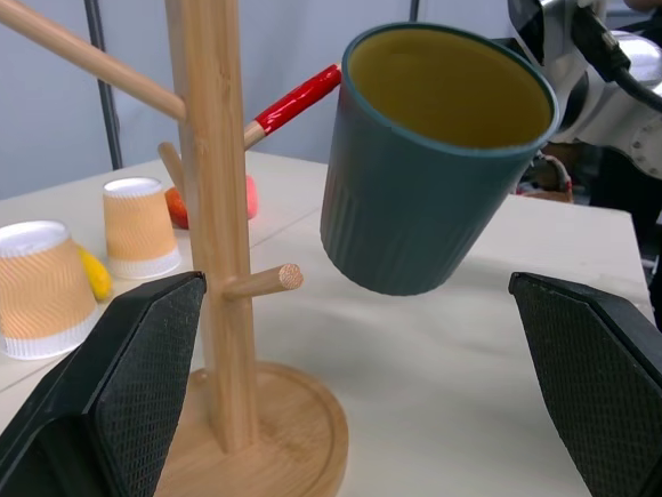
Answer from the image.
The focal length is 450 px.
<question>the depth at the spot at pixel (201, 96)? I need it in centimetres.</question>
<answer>Approximately 16.9 cm.</answer>
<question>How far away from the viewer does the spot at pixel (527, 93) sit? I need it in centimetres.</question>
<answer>Approximately 18.3 cm.</answer>
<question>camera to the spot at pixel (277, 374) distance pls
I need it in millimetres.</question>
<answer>Approximately 300 mm.</answer>
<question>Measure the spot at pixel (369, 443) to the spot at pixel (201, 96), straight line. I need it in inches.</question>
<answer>Approximately 8.2 in.</answer>
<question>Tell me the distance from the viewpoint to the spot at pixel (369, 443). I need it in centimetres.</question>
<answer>Approximately 26.3 cm.</answer>
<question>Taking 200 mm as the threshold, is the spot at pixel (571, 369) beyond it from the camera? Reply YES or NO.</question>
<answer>NO.</answer>
